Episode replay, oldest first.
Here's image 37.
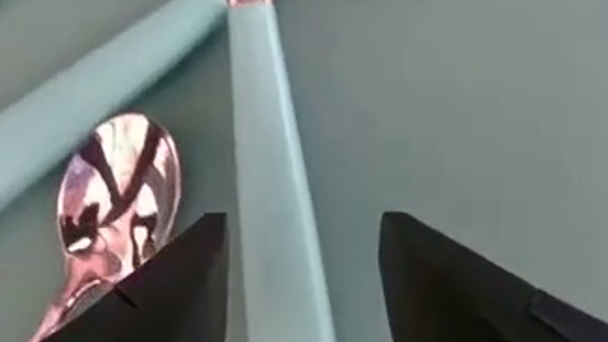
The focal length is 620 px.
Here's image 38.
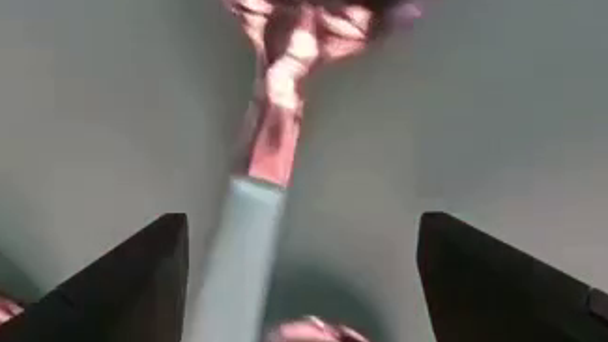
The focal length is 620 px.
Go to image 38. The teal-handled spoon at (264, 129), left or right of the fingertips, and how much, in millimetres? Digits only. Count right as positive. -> -10
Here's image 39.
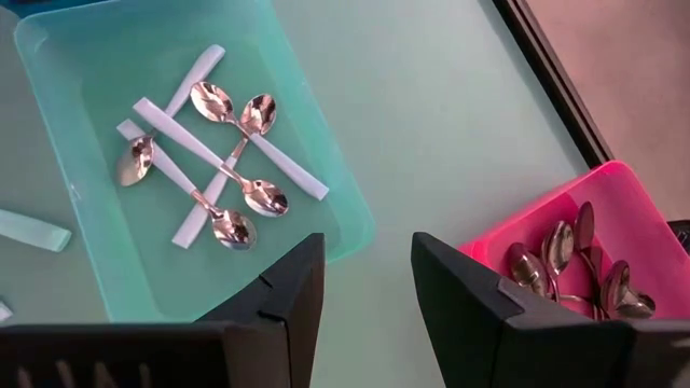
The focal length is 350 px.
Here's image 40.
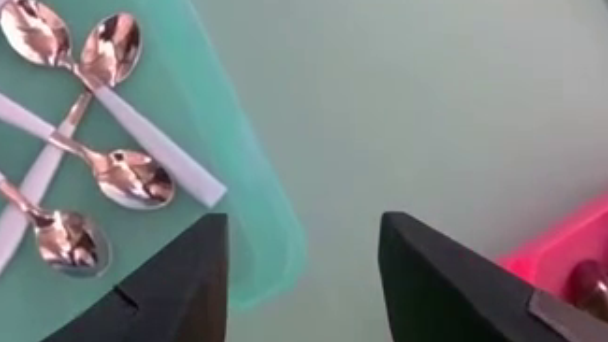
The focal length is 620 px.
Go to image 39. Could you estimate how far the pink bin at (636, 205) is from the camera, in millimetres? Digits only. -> 338
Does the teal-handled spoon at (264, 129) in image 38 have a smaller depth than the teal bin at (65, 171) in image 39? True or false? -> true
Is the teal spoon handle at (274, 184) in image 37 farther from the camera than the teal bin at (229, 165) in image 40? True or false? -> false
